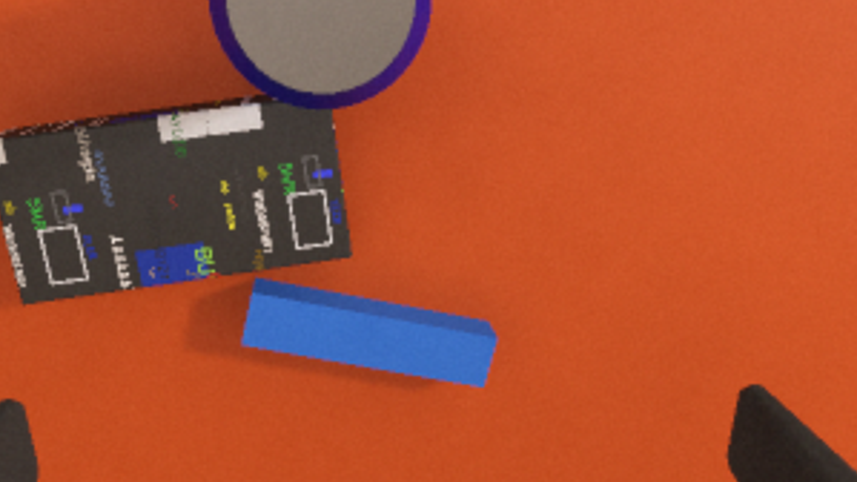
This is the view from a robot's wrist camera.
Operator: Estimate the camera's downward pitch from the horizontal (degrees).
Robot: 71 degrees
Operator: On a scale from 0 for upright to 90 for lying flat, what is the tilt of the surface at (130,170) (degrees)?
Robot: 90 degrees
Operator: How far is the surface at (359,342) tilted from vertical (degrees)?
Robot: 90 degrees
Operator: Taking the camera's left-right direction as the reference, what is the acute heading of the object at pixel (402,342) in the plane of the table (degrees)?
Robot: 14 degrees
